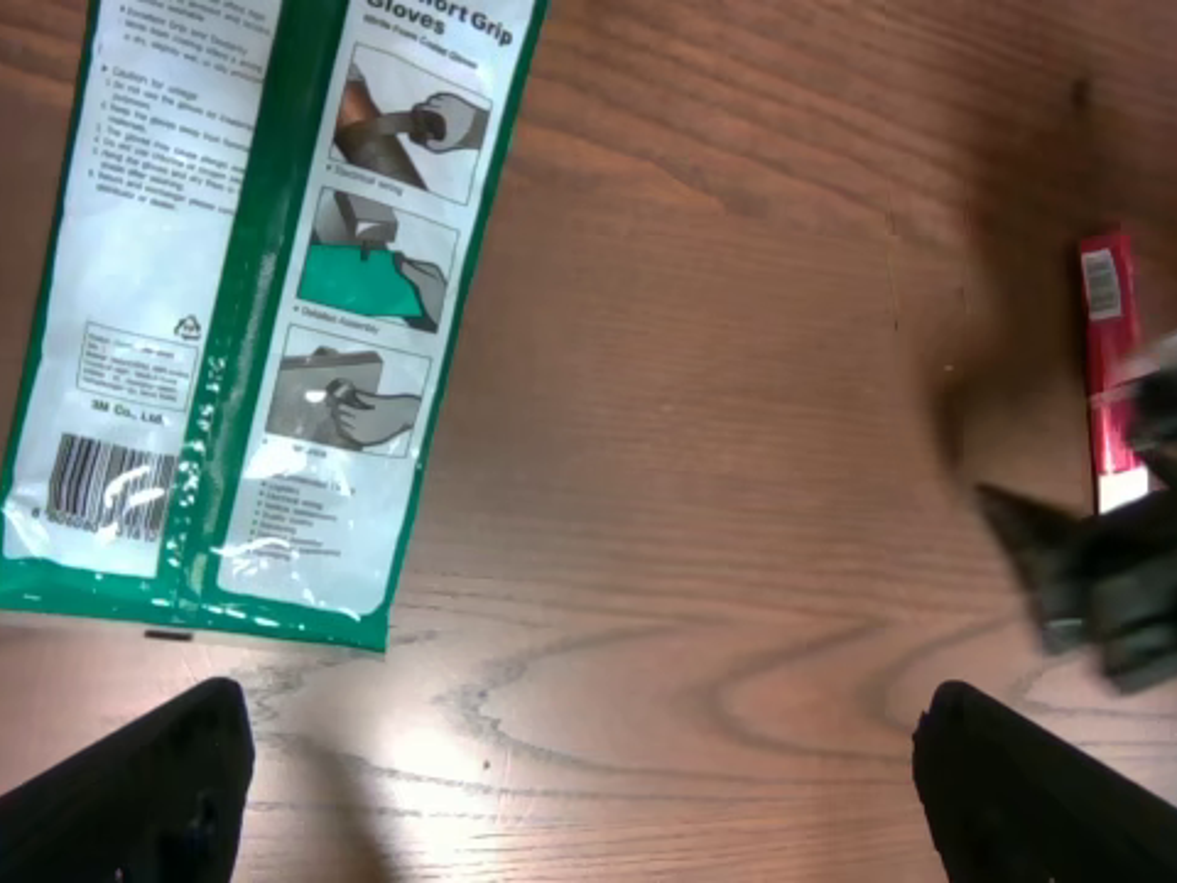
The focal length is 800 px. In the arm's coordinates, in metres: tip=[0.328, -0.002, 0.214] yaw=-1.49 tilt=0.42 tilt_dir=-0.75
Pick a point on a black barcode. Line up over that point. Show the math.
Black barcode: at (111, 479)
Going straight down, the gripper lands at: (394, 437)
Gap right in the image ≈ -0.093 m
Gap up in the image ≈ -0.012 m
Image right, in the arm's axes = (cos(yaw), sin(yaw)) = (cos(-1.49), sin(-1.49)) = (0.081, -0.997)
Image up, in the arm's axes = (-sin(yaw), cos(yaw)) = (0.997, 0.081)
Move = gap right * image right + gap up * image up = -0.093 * (0.081, -0.997) + (-0.012) * (0.997, 0.081) = (-0.019, 0.092) m
Goal = tip + move = (0.328, -0.002) + (-0.019, 0.092) = (0.309, 0.090) m
Distance to move = sqrt((-0.019)^2 + 0.092^2) = 0.094 m
Lined up to begin with (within 0.02 m)? 0.094 >= 0.02, so no
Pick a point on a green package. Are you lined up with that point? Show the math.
Green package: at (290, 123)
Going straight down, the gripper lands at: (394, 437)
Gap right in the image ≈ -0.031 m
Gap up in the image ≈ 0.106 m
Image right, in the arm's axes = (cos(yaw), sin(yaw)) = (cos(-1.49), sin(-1.49)) = (0.081, -0.997)
Image up, in the arm's axes = (-sin(yaw), cos(yaw)) = (0.997, 0.081)
Move = gap right * image right + gap up * image up = -0.031 * (0.081, -0.997) + 0.106 * (0.997, 0.081) = (0.103, 0.039) m
Goal = tip + move = (0.328, -0.002) + (0.103, 0.039) = (0.431, 0.037) m
Distance to move = sqrt(0.103^2 + 0.039^2) = 0.110 m
Lined up (within 0.02 m)? 0.110 >= 0.02, so no
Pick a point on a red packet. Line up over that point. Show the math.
Red packet: at (1107, 248)
Going straight down, the gripper lands at: (394, 437)
Gap right in the image ≈ 0.341 m
Gap up in the image ≈ 0.078 m
Image right, in the arm's axes = (cos(yaw), sin(yaw)) = (cos(-1.49), sin(-1.49)) = (0.081, -0.997)
Image up, in the arm's axes = (-sin(yaw), cos(yaw)) = (0.997, 0.081)
Move = gap right * image right + gap up * image up = 0.341 * (0.081, -0.997) + 0.078 * (0.997, 0.081) = (0.105, -0.334) m
Goal = tip + move = (0.328, -0.002) + (0.105, -0.334) = (0.433, -0.336) m
Distance to move = sqrt(0.105^2 + (-0.334)^2) = 0.350 m
Lined up to begin with (within 0.02 m)? 0.350 >= 0.02, so no
